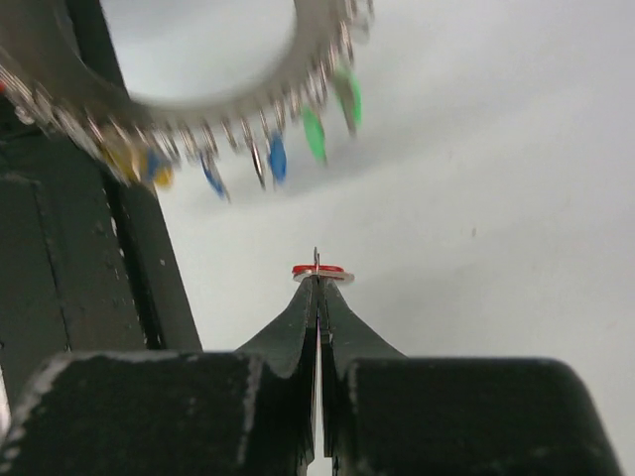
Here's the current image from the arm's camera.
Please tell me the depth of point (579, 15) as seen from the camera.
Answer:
The depth is 0.370 meters.
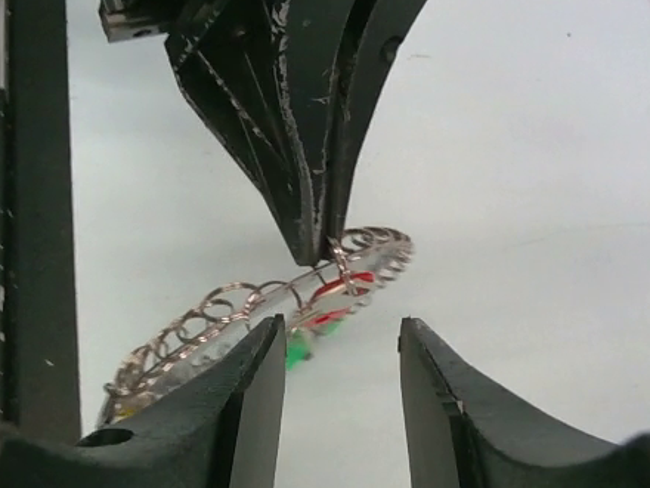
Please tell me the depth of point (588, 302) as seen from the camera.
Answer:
The depth is 0.539 meters.
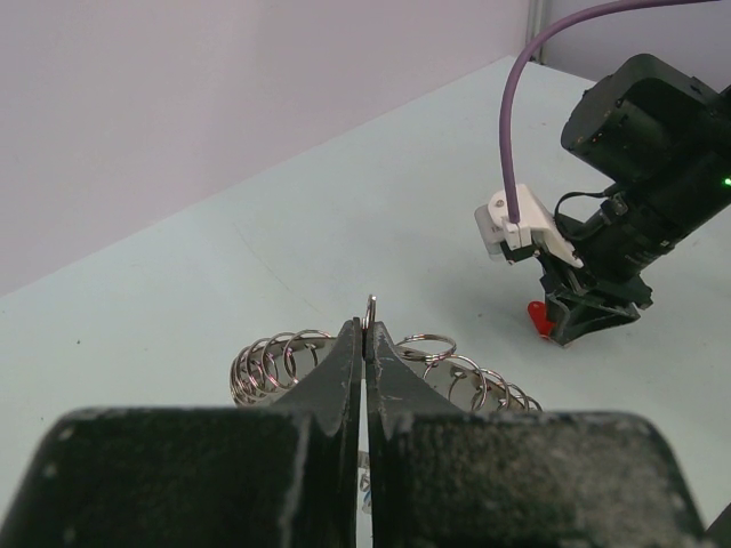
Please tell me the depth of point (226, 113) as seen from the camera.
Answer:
The depth is 0.670 meters.
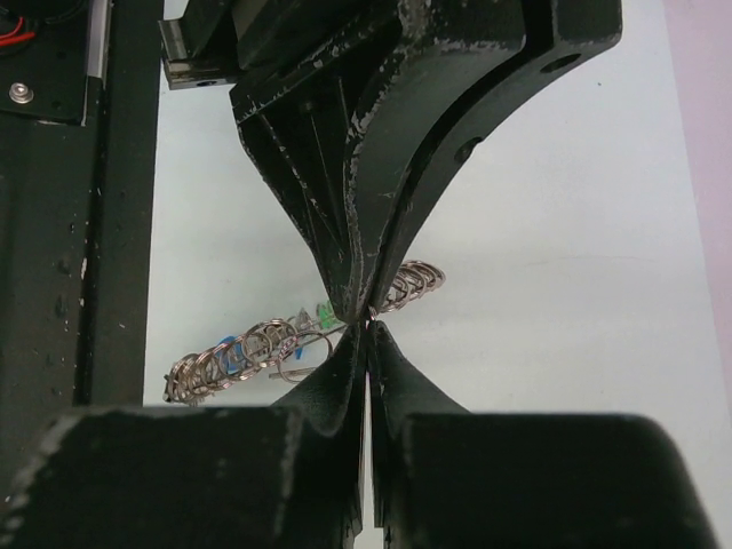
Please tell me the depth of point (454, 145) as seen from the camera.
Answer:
The depth is 0.111 meters.
